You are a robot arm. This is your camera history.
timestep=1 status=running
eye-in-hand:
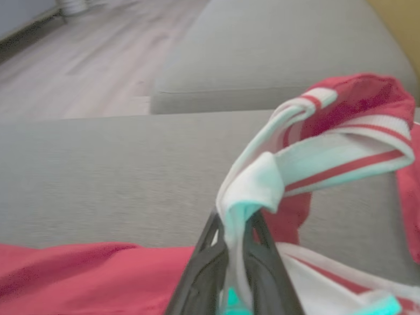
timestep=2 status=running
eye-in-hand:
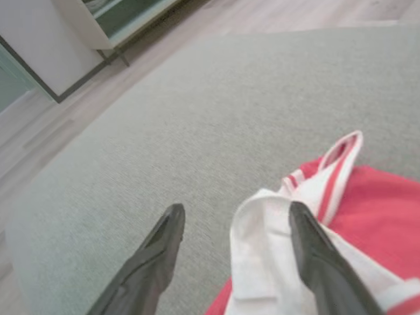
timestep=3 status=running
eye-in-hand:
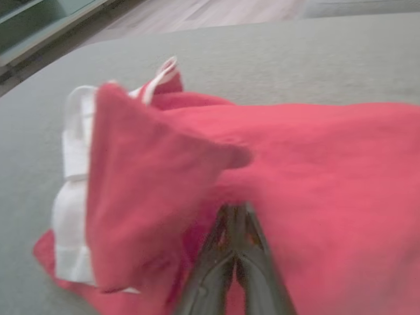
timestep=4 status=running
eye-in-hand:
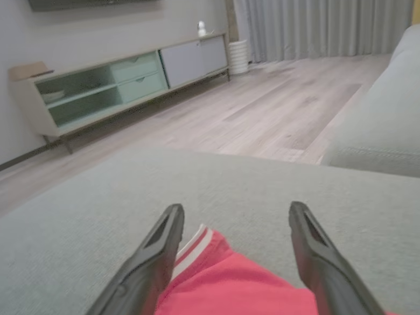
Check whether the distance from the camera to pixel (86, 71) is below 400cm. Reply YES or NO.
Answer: YES
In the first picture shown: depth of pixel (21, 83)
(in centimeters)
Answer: 177.1
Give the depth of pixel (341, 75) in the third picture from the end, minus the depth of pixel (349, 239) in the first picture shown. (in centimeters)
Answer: 6.9
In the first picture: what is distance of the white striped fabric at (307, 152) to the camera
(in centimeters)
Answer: 10.1
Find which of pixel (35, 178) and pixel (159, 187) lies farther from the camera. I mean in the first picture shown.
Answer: pixel (35, 178)
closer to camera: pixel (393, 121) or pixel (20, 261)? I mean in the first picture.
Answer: pixel (393, 121)
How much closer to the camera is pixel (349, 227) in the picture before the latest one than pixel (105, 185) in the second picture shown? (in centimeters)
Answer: 26.2
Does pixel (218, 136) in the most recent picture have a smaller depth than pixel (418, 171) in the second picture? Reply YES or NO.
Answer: NO
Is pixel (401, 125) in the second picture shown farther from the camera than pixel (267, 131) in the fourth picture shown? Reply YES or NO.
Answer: NO
